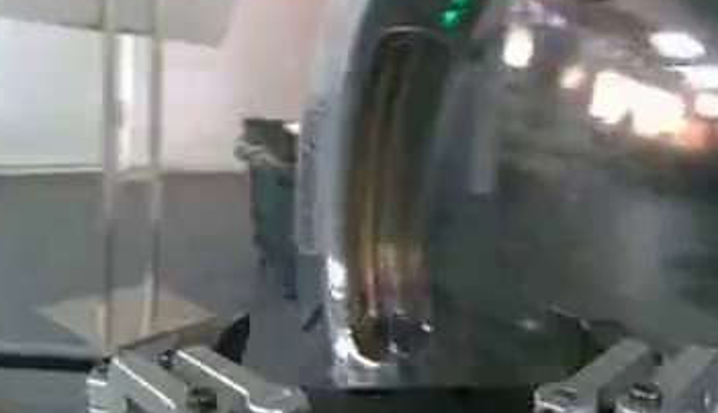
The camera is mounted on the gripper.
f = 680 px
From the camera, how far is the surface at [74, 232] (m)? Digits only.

2.43

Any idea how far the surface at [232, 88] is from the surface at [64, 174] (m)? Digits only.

0.93

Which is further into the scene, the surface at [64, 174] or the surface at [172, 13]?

surface at [64, 174]

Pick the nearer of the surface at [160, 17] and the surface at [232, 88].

surface at [160, 17]

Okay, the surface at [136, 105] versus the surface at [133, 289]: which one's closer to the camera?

surface at [133, 289]

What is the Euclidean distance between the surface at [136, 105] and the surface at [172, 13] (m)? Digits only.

1.71

